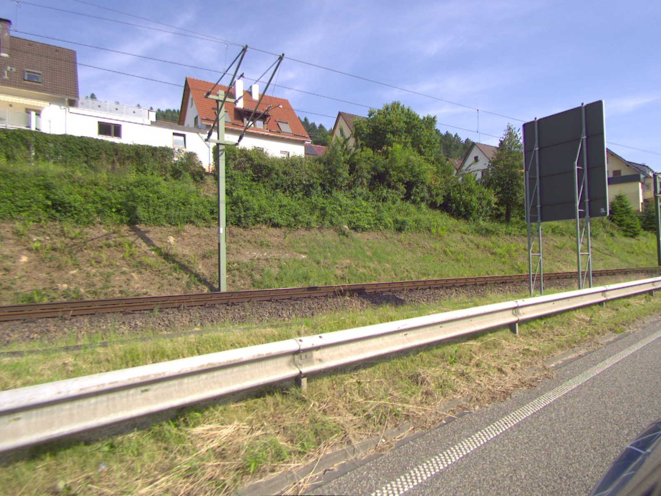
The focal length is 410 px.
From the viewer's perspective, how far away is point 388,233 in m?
25.9

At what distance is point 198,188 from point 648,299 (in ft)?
63.6

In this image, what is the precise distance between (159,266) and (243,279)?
3328 millimetres

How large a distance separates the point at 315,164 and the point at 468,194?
12769mm

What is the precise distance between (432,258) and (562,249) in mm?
15070

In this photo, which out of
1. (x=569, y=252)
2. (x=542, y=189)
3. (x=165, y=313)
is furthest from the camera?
(x=569, y=252)

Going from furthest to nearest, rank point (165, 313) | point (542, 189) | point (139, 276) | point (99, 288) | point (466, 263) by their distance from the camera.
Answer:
point (466, 263)
point (139, 276)
point (99, 288)
point (542, 189)
point (165, 313)

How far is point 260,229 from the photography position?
837 inches

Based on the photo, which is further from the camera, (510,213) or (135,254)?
(510,213)

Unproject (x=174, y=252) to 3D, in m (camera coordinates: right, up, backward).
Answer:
(-6.71, -0.17, -17.29)

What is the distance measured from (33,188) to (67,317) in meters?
11.6

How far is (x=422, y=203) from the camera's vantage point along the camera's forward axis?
98.0 ft

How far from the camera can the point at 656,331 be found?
764 cm

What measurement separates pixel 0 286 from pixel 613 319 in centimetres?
1666

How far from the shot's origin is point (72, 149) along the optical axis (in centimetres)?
1975

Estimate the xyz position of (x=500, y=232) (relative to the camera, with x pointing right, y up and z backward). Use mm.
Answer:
(12948, 1167, -32066)

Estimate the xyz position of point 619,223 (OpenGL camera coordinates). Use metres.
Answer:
(28.25, 2.32, -41.66)

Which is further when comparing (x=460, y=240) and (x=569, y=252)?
(x=569, y=252)

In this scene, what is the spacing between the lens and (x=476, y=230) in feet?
101

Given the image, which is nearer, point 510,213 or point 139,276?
point 139,276

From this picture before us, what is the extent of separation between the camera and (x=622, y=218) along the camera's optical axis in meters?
43.5

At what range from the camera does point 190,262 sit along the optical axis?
17141 millimetres

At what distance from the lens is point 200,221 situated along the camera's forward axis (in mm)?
19785
